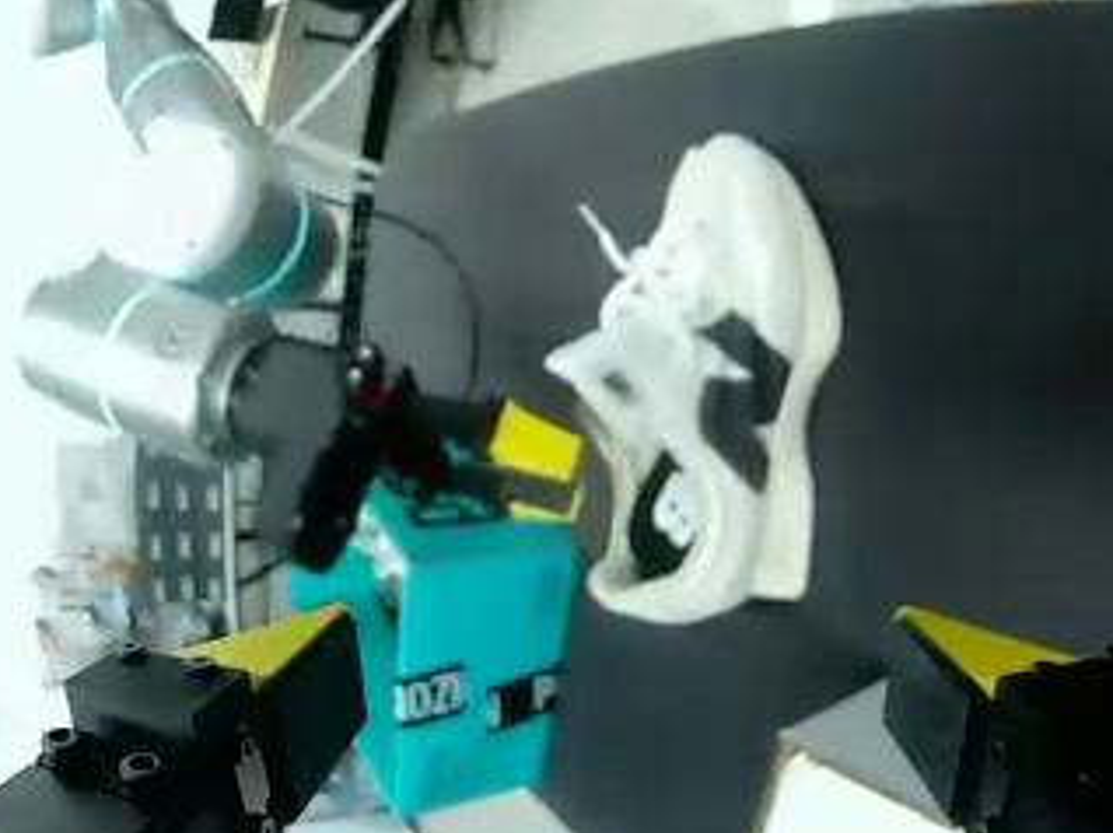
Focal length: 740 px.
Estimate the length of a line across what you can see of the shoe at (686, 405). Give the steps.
Physical size ≈ 27.9 cm
Opposite edges: (657, 621), (722, 139)
Size in the image = √((722 - 657)² + (621 - 139)²) = 486 px
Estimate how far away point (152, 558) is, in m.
2.450
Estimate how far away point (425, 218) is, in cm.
91.5
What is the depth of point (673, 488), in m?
0.404
